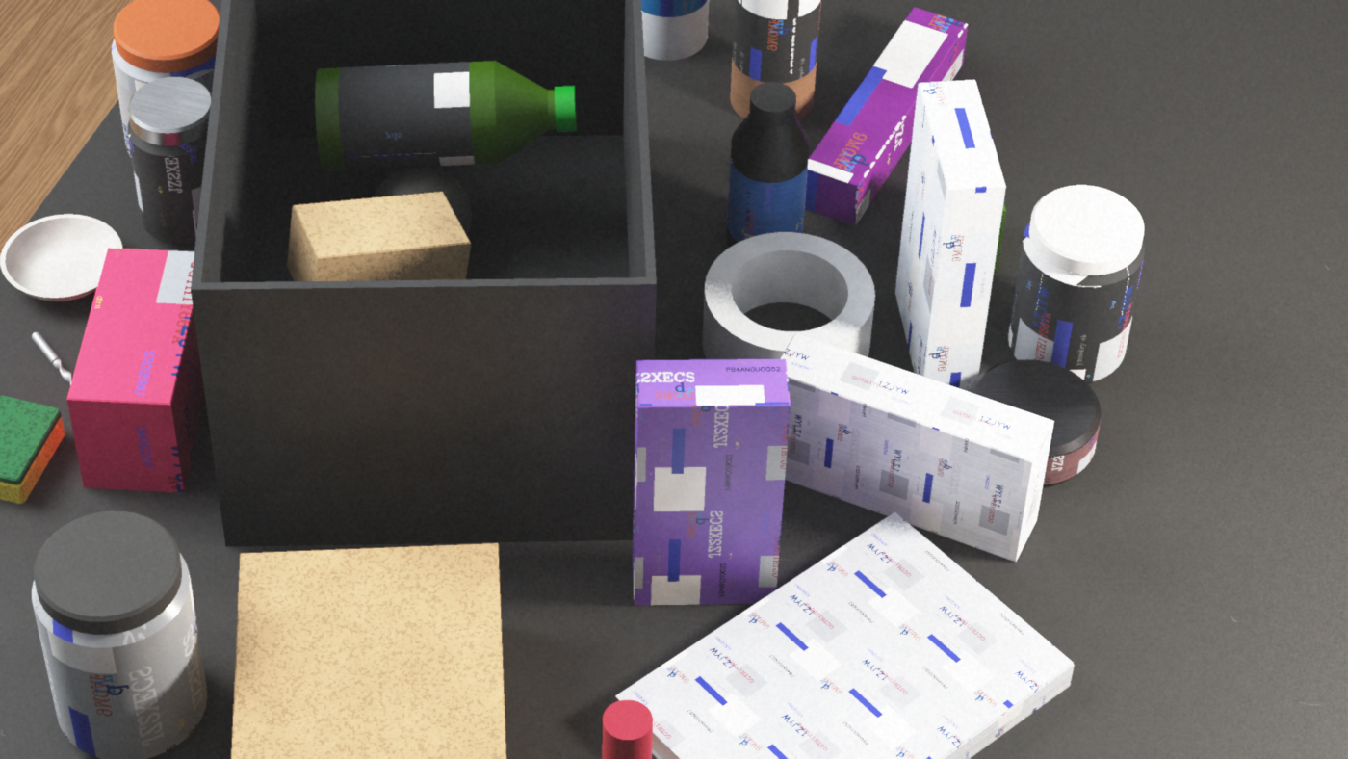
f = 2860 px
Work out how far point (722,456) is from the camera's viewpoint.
I'd say 163 cm.
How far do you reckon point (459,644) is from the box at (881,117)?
I'd say 57 cm.
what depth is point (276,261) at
Estimated at 192 cm.
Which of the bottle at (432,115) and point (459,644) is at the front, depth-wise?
Point (459,644), I think.
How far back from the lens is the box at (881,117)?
Its depth is about 199 cm.
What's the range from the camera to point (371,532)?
I'd estimate 175 cm.
